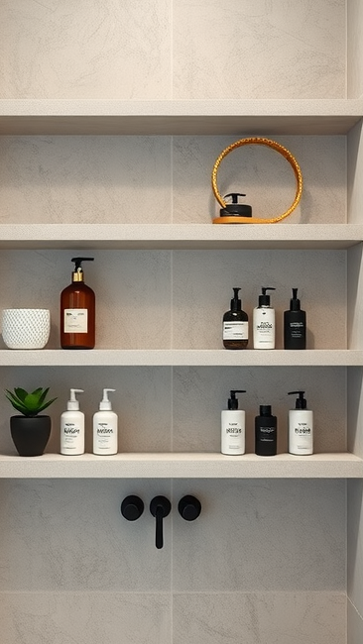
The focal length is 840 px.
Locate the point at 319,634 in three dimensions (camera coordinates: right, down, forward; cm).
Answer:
(38, 85, 226)

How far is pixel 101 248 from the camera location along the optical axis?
2.27 m

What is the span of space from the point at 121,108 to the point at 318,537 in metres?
1.25

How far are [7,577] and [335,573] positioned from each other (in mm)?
896

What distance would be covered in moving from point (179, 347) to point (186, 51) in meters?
0.80

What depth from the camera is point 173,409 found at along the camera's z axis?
228 cm

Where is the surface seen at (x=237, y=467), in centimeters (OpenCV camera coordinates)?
(14, 36, 209)

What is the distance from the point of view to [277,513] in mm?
2272

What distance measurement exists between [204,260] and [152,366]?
333 millimetres

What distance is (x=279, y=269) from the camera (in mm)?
2309

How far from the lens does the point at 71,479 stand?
2247 millimetres

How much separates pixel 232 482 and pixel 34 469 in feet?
1.80

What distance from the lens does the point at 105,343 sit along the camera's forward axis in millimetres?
2282

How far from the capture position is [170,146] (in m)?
2.31

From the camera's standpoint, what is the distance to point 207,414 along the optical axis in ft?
7.49

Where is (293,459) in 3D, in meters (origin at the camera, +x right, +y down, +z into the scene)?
(0.28, 0.35, 2.12)

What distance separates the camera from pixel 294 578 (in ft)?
7.42

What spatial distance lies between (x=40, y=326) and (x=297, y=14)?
1.09 m
